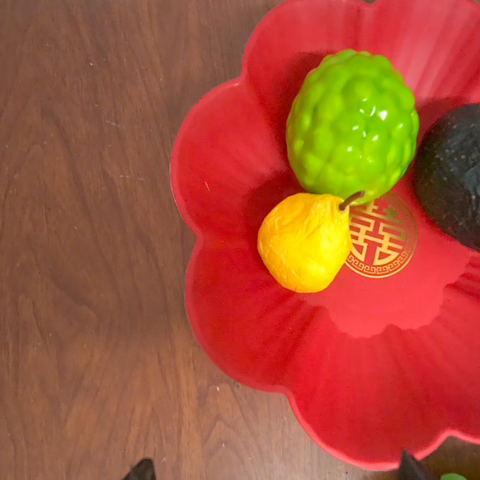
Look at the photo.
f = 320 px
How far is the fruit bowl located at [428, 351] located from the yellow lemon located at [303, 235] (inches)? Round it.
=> 4in
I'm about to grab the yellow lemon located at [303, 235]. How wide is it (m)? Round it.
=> 0.05m
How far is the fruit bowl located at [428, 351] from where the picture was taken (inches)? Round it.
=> 8in
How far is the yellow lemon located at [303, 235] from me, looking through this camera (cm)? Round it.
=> 17cm
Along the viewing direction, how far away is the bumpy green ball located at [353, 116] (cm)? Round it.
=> 16cm
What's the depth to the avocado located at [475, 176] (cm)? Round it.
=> 17cm
